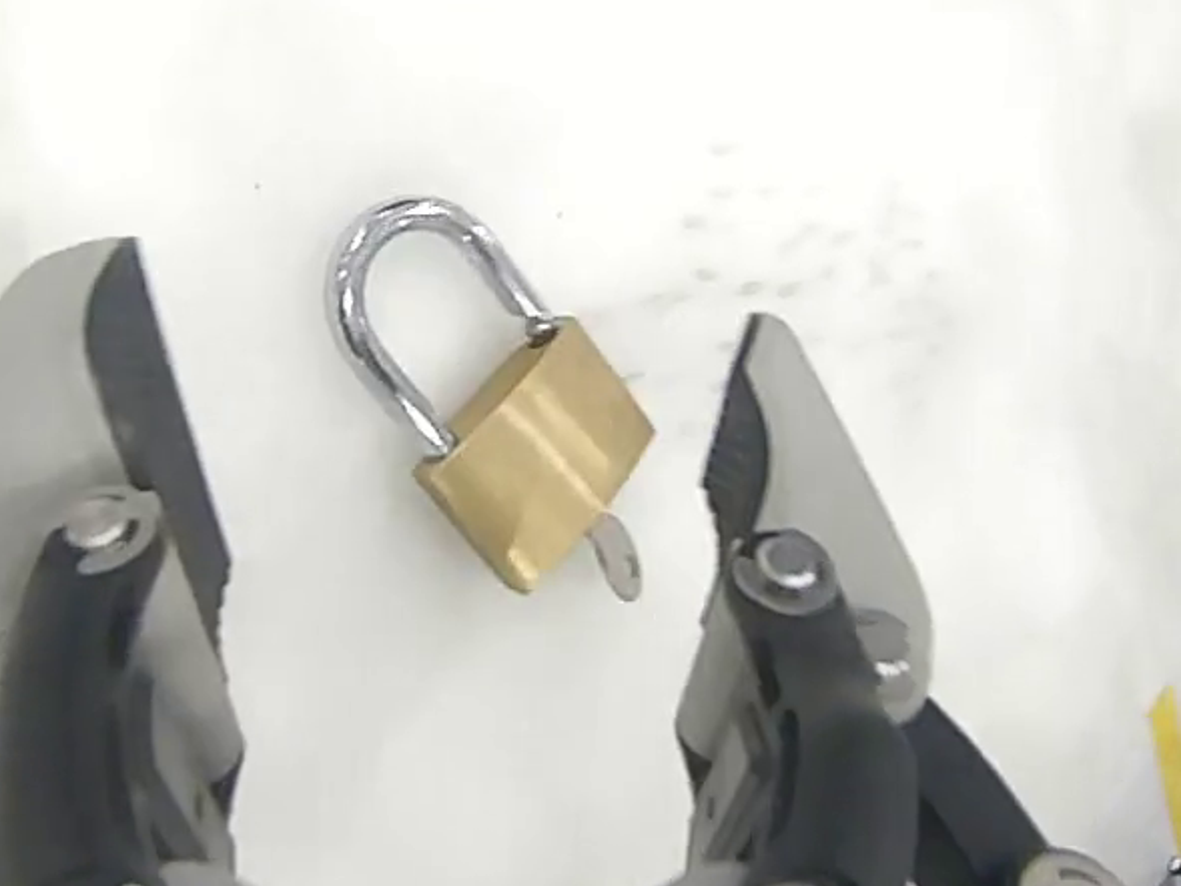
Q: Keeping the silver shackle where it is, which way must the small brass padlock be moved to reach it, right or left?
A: Left.
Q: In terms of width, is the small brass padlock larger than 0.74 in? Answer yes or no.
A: Yes.
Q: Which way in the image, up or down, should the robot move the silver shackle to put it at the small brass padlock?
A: Down.
